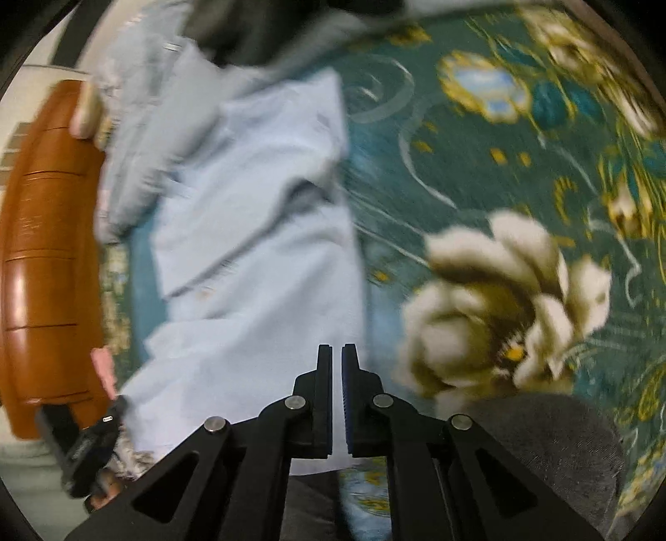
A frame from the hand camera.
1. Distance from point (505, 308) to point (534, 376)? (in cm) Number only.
5.3
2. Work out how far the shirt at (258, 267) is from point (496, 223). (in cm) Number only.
19.2
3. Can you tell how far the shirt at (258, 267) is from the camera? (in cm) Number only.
22.3
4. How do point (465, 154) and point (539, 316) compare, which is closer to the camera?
point (539, 316)
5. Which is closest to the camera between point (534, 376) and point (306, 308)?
point (534, 376)
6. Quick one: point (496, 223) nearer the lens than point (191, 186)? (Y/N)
Y
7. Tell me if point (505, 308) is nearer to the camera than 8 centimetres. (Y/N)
N
